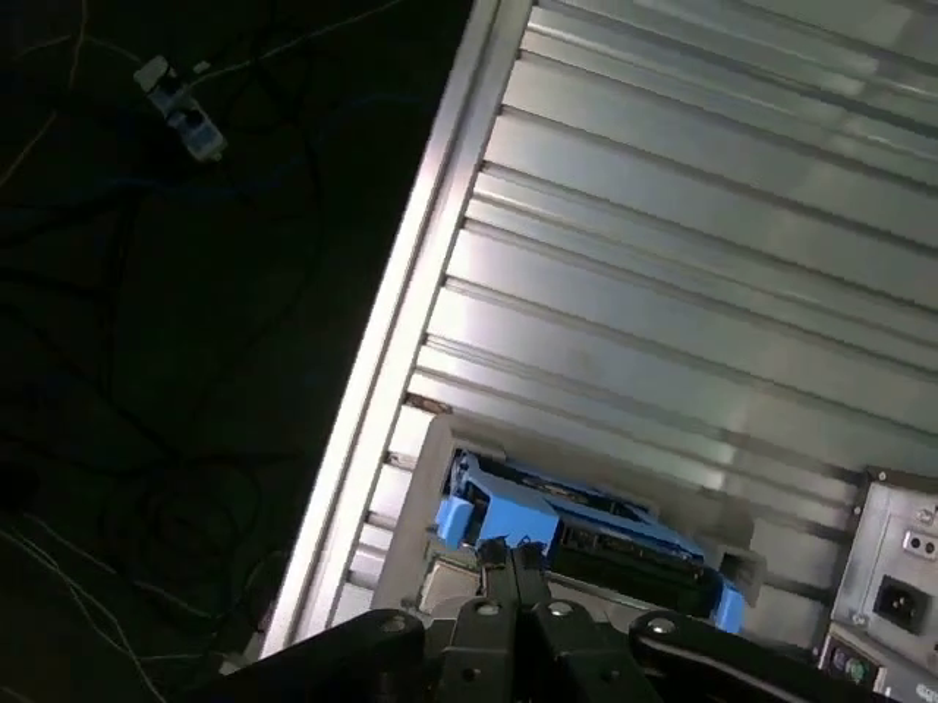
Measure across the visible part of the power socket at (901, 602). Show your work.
Real span: about 2.3 cm
Endpoints: (892, 622), (910, 586)
Span in pixels = sqrt((910 - 892)^2 + (622 - 586)^2) = 40 px
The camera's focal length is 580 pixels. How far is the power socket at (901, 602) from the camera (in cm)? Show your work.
Distance from the camera = focal length * real span / span in pixels = 580 * 2.3 / 40 = 33.4 cm
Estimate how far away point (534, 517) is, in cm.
21.1
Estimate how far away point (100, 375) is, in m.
1.15
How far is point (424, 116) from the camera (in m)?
1.19
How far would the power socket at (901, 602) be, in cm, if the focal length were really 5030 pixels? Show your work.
Distance from the camera = focal length * real span / span in pixels = 5030 * 2.3 / 40 = 289.2 cm
